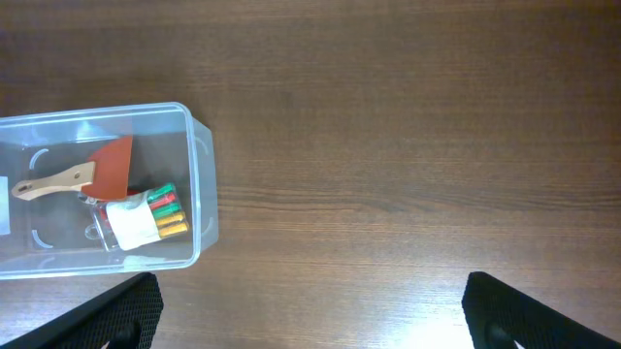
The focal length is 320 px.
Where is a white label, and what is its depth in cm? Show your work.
Pixel: (130, 217)
Edge pixels: (125, 200), (140, 245)
Size in the image = √((140 − 125)² + (245 − 200)²) = 47 px
Actual size ≈ 6.4 cm
Depth = focal length × actual size ÷ size in the image = 320 × 6.4 ÷ 47 = 43.6 cm
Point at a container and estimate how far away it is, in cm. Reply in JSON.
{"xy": [50, 247], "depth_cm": 46.1}
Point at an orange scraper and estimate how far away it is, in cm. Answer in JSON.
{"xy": [98, 177], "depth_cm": 42.7}
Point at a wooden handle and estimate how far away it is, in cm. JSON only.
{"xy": [68, 180], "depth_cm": 43.0}
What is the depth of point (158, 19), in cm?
46.7
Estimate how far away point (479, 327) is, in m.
0.085
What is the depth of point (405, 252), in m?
0.425
